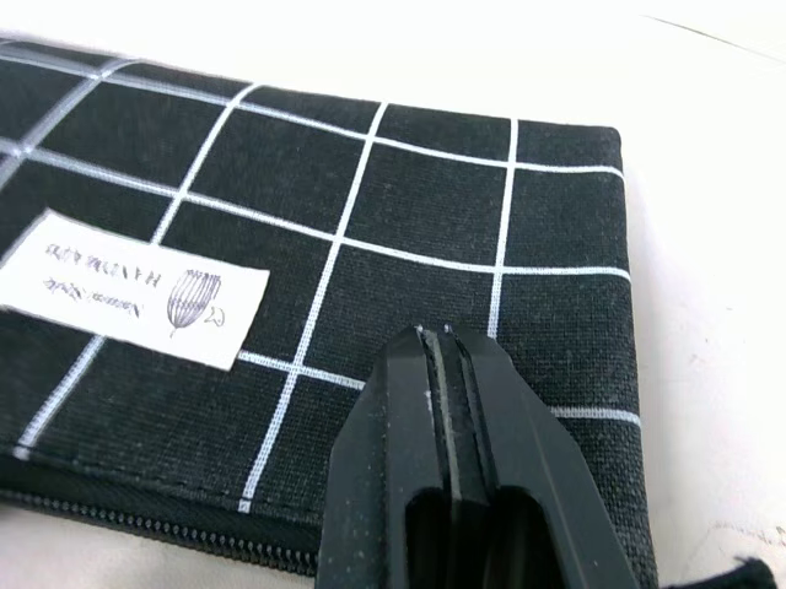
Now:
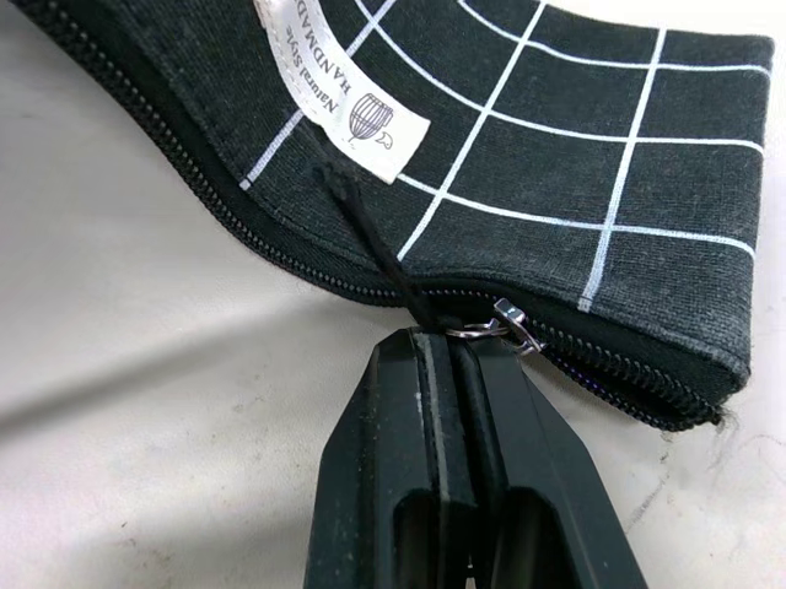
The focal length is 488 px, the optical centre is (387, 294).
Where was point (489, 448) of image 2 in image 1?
on the gripper
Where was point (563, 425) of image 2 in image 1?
on the gripper
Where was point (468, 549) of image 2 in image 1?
on the gripper
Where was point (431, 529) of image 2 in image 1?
on the gripper
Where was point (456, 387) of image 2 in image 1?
on the gripper
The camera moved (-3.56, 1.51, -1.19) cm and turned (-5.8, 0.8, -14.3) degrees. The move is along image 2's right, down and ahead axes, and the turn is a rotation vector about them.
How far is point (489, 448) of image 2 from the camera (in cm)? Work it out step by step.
In image 1: it moves with the camera, so can't triangulate
Estimated depth ≈ 6.2 cm
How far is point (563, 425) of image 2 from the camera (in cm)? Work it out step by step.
In image 1: it moves with the camera, so can't triangulate
Estimated depth ≈ 6.6 cm
